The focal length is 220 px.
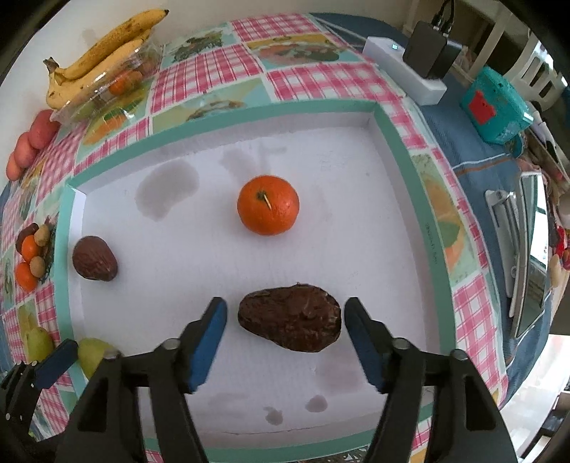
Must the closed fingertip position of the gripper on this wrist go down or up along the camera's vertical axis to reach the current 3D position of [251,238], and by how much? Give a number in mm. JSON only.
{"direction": "up", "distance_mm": 40}

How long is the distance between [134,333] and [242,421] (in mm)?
103

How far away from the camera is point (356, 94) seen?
16.5 cm

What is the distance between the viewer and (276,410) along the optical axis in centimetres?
11.8

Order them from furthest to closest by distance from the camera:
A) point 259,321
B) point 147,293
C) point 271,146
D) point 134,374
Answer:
point 271,146, point 147,293, point 259,321, point 134,374

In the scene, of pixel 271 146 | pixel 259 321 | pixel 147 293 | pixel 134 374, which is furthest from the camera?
pixel 271 146

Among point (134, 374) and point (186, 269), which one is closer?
point (134, 374)

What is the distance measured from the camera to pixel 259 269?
0.138m

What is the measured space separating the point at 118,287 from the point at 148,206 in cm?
7.0

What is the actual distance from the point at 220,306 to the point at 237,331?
0.114ft

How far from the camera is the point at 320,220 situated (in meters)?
0.144

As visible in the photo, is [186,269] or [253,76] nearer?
[186,269]

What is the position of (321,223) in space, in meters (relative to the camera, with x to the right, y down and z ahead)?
(0.025, -0.014, 0.144)

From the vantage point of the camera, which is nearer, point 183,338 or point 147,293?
point 183,338

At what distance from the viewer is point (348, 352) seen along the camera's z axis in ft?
0.413

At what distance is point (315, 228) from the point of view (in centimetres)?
14.3

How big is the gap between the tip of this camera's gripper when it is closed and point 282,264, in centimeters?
2.6

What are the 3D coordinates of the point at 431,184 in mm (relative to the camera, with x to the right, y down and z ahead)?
(127, -52, 153)

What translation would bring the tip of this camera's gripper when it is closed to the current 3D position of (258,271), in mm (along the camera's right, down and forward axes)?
(-17, -20, 9)

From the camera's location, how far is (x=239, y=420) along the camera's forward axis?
0.116 metres

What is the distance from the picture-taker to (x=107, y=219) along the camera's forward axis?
0.486ft

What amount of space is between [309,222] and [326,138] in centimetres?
7.3

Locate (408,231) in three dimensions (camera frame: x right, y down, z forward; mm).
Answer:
(90, -10, 140)

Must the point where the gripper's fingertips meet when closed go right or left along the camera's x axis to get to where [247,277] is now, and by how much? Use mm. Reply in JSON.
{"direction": "left", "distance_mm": 25}

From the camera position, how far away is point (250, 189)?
4.76 inches

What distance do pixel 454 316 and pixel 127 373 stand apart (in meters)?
0.172

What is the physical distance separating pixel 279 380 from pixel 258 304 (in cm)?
5.8
